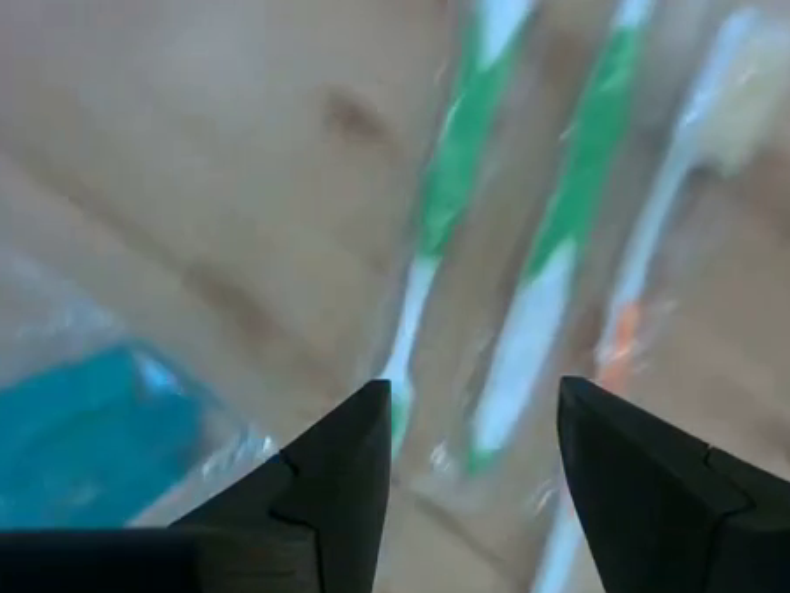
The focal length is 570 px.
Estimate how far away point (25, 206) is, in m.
0.182
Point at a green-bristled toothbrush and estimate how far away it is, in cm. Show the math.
Location: (599, 125)
Endpoints: (537, 229), (585, 245)
Size in the image = sqrt((585 - 537)^2 + (245 - 229)^2) = 51 px
Actual size: about 1.3 cm
Distance from the camera = focal length * actual size / size in the image = 570 * 1.3 / 51 = 14.5 cm
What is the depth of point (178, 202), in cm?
16.8
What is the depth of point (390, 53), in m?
0.144
